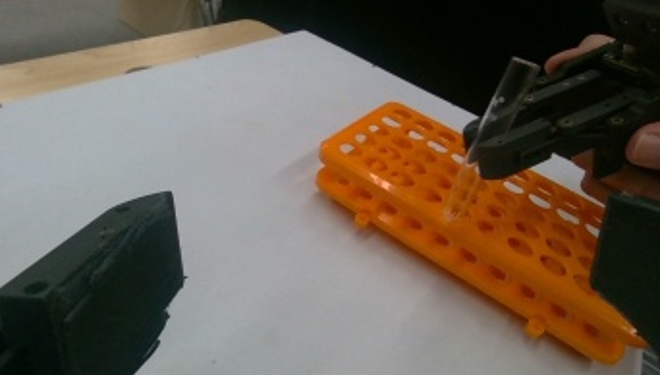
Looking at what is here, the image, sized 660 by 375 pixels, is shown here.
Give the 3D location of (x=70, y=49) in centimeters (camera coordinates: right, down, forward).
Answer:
(-108.4, -57.6, 178.5)

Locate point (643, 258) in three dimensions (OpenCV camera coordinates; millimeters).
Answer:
(60, 13, 77)

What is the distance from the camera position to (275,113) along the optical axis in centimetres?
42.5

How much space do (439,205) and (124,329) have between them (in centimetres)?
23.8

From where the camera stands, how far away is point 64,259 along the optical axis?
64 millimetres

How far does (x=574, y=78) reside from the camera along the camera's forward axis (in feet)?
0.806

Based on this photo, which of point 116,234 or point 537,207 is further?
point 537,207

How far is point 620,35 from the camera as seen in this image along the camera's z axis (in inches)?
9.11

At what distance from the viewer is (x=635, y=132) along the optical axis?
20.2 centimetres

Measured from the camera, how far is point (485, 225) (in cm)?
28.2

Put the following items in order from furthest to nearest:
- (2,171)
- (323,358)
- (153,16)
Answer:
(153,16), (2,171), (323,358)

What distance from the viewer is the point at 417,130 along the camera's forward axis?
0.360 metres

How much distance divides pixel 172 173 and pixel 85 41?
6.241 ft

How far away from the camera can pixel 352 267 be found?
0.950 feet

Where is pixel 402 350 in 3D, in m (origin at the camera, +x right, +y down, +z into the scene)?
(0.043, 0.098, 0.247)

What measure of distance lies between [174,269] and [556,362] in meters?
0.268

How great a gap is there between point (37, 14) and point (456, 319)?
7.800 feet

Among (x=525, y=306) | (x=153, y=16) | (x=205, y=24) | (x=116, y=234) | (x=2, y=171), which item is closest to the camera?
(x=116, y=234)

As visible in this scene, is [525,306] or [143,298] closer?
[143,298]

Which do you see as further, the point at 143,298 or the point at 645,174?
the point at 645,174

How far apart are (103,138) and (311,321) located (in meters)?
0.227

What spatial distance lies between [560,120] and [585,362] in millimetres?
165

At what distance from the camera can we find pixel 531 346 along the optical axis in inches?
10.55
